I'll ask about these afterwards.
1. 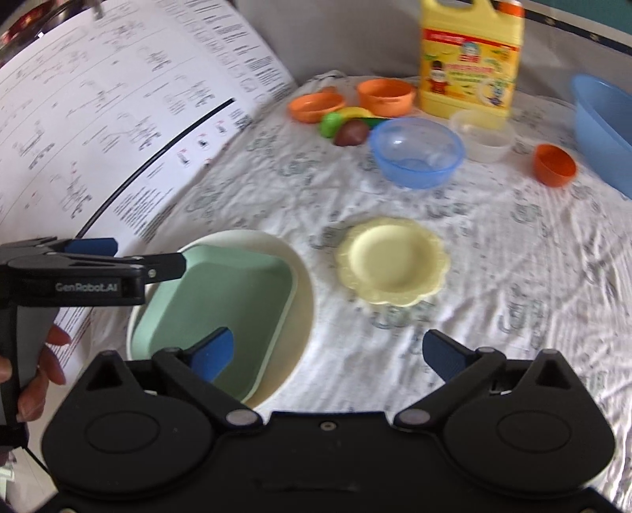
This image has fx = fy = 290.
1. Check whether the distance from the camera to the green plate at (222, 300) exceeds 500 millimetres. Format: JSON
{"value": false}
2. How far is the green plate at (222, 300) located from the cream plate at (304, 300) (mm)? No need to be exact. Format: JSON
{"value_mm": 84}
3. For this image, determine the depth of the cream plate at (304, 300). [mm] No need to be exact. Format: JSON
{"value_mm": 226}
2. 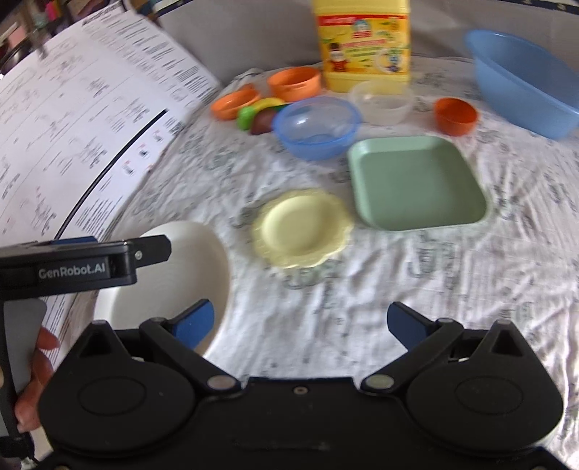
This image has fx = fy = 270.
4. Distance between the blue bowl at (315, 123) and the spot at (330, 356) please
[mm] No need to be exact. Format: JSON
{"value_mm": 297}
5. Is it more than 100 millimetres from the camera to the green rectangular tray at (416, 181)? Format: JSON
{"value": true}
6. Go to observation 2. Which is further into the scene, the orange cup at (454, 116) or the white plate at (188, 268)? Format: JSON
{"value": "orange cup"}
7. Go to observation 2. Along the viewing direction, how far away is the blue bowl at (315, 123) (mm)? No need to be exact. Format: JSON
{"value_mm": 351}
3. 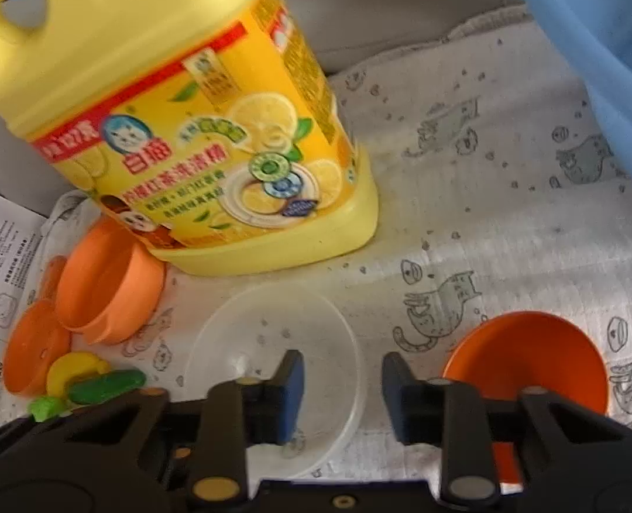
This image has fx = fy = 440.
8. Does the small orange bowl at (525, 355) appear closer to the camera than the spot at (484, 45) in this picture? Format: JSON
{"value": true}
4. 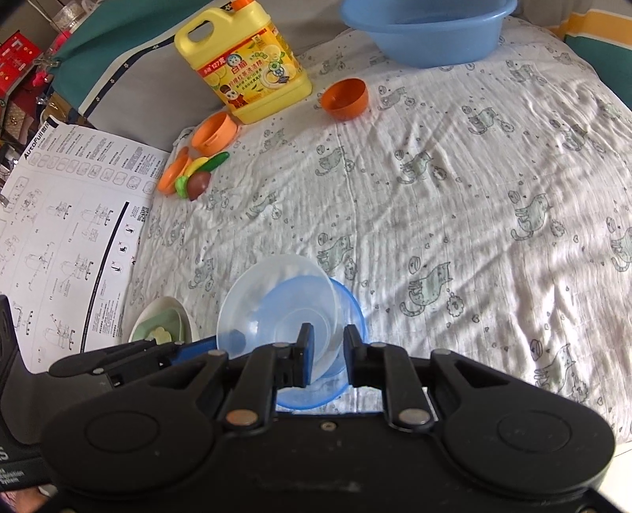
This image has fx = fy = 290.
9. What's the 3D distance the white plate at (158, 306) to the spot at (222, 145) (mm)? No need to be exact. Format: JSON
{"value_mm": 297}
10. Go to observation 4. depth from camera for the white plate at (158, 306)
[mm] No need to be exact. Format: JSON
{"value_mm": 359}
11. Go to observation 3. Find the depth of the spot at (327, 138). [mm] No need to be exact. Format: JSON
{"value_mm": 188}
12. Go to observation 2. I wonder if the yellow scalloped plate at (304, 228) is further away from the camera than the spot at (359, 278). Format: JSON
{"value": true}
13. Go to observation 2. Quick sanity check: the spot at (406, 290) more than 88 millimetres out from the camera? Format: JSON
{"value": true}
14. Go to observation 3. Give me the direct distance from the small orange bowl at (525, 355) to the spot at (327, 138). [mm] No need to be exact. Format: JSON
{"value_mm": 125}
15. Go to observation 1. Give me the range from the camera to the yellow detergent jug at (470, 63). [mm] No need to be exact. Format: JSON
{"value_mm": 306}
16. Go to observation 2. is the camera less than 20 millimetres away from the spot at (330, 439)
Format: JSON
{"value": false}
